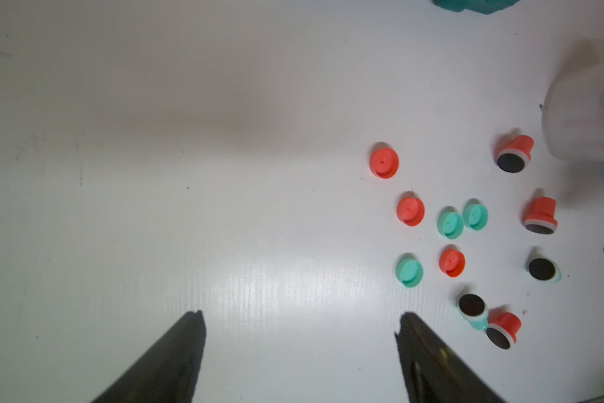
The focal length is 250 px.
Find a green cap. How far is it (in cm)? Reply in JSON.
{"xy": [476, 215], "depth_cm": 26.4}
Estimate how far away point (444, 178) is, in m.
0.252
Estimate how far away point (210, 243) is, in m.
0.200
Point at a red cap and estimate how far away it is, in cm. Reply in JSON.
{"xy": [384, 159], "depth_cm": 23.0}
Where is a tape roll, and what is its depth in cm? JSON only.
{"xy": [591, 108], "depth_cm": 24.1}
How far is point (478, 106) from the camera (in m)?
0.254
